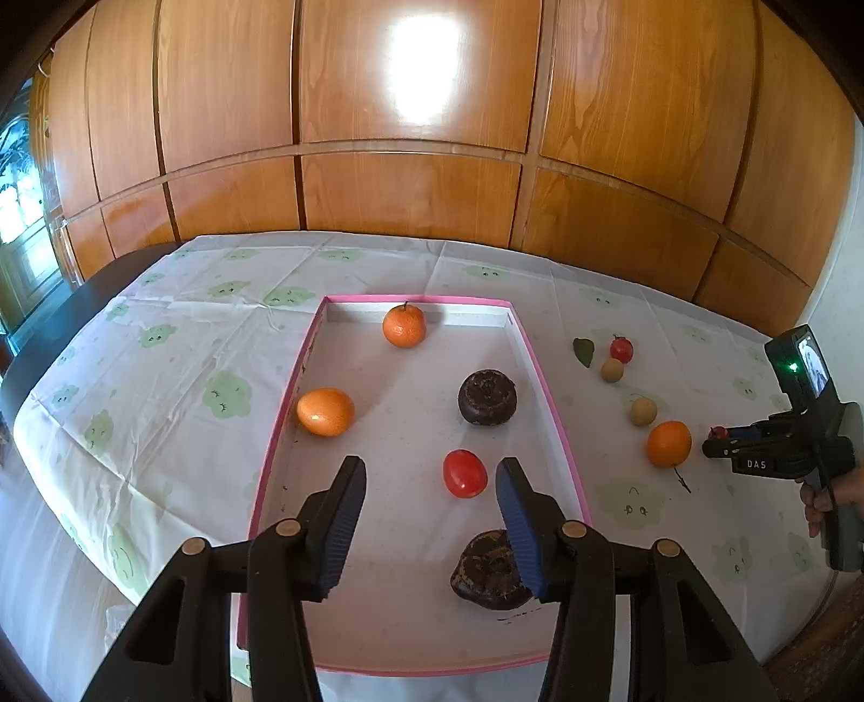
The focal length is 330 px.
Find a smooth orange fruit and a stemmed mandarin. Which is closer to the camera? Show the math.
Smooth orange fruit: at (325, 412), depth ≈ 20.9 cm
Stemmed mandarin: at (404, 325), depth ≈ 28.2 cm
Compare the depths: 20.9 < 28.2
Answer: smooth orange fruit
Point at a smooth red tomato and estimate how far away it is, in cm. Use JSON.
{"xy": [465, 474], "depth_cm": 19.2}
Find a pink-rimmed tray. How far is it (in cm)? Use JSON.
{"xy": [542, 391], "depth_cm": 24.3}
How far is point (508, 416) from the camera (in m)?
0.237
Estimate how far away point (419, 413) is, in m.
0.251
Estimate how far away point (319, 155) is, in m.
0.446
